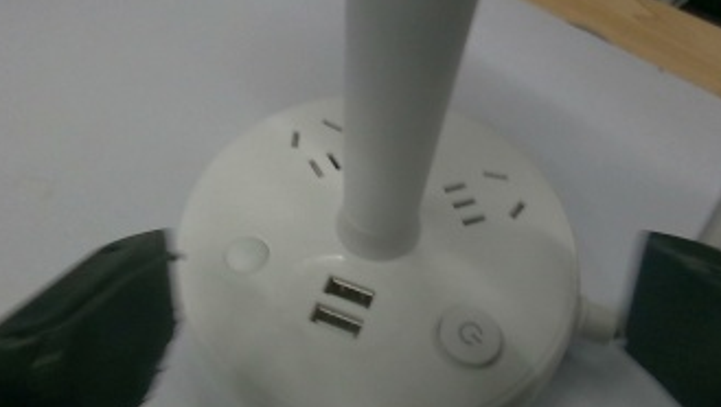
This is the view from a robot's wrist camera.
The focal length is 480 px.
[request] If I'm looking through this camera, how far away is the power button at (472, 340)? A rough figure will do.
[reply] Around 12 centimeters.
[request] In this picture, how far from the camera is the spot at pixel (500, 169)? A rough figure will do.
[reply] Around 15 centimeters.
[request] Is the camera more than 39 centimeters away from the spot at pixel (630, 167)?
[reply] No.
